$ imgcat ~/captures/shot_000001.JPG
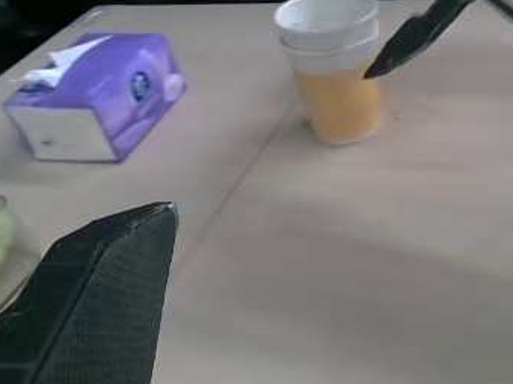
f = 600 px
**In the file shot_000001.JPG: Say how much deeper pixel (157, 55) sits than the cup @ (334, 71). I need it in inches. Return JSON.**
{"result_in": 5}

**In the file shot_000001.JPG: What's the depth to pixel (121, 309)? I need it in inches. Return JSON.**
{"result_in": 3}

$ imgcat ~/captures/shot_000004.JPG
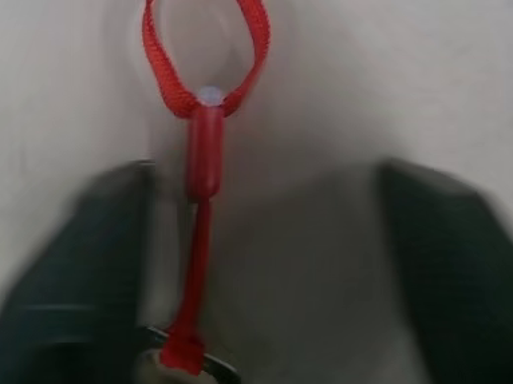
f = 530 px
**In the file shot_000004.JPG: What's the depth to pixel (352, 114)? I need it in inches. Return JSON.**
{"result_in": 4}

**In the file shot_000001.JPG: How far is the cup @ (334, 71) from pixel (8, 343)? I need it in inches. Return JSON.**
{"result_in": 15}

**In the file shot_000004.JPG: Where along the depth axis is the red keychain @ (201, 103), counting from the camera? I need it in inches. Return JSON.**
{"result_in": 4}

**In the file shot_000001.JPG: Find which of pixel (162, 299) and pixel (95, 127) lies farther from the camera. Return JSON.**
{"result": "pixel (95, 127)"}

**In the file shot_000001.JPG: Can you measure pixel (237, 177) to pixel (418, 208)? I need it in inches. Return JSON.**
{"result_in": 6}

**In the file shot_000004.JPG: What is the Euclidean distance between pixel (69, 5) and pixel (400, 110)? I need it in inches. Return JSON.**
{"result_in": 3}

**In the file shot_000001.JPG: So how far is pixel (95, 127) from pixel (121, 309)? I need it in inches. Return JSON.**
{"result_in": 17}

